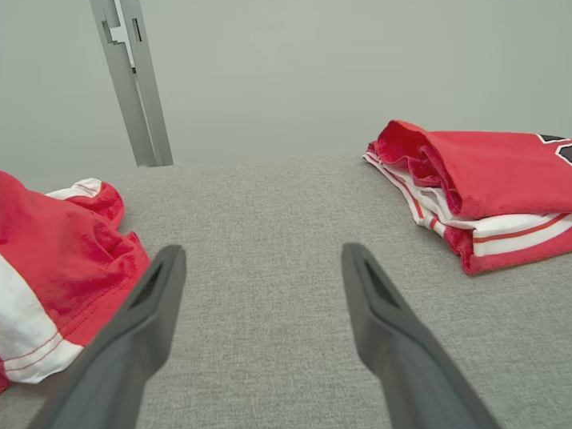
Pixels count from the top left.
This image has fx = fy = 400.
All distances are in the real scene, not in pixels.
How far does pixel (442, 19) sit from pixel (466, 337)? 62.3 centimeters
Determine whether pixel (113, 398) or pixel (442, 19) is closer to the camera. pixel (113, 398)
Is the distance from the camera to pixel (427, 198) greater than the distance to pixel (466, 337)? yes
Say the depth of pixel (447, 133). 38.8 centimeters
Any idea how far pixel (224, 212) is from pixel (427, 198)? 16.8 centimeters
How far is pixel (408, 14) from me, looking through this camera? 67.6 centimeters
